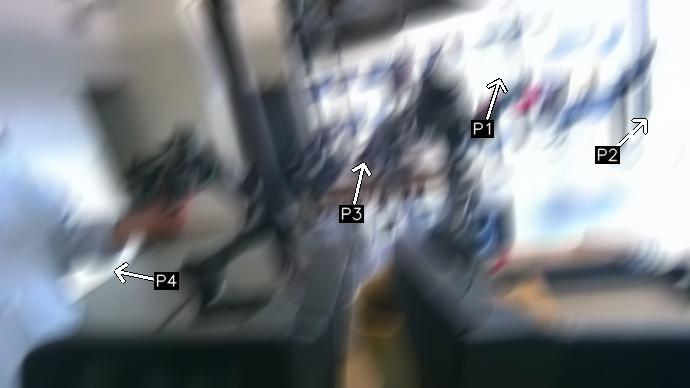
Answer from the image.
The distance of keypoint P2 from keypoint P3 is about 4.3 meters.
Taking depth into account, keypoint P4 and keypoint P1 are 5.5 meters apart.
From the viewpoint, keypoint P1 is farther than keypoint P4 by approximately 0.6 meters.
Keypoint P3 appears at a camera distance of 2.0 meters.
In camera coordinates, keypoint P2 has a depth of 4.2 meters.
